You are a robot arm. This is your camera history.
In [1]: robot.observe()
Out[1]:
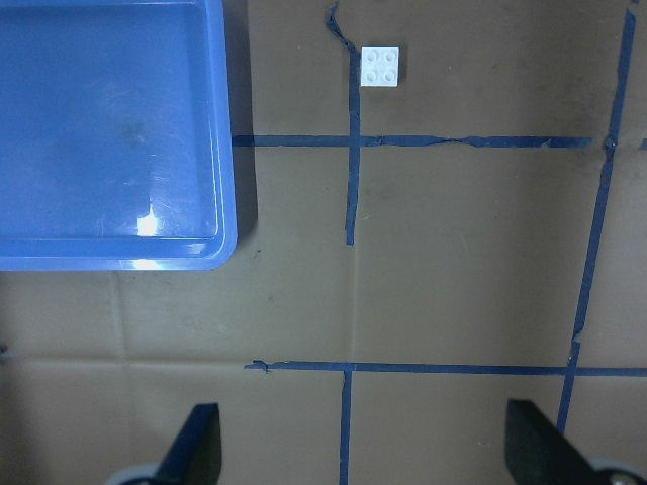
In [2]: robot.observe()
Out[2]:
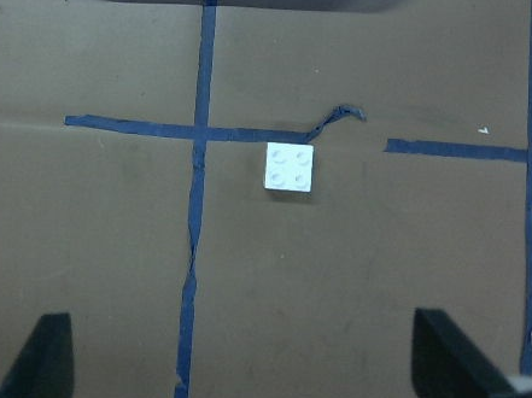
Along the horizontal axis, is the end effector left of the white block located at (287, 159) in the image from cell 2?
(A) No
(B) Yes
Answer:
(B) Yes
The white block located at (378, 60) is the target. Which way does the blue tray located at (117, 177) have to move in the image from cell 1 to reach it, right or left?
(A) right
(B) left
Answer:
(A) right
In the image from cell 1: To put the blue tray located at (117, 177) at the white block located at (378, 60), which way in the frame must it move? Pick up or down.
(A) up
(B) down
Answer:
(A) up
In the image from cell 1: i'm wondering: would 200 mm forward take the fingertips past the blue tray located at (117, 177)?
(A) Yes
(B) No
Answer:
(B) No
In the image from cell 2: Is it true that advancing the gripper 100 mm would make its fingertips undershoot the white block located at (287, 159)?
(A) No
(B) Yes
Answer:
(B) Yes
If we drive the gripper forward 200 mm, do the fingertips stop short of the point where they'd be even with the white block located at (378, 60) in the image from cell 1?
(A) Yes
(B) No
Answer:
(A) Yes
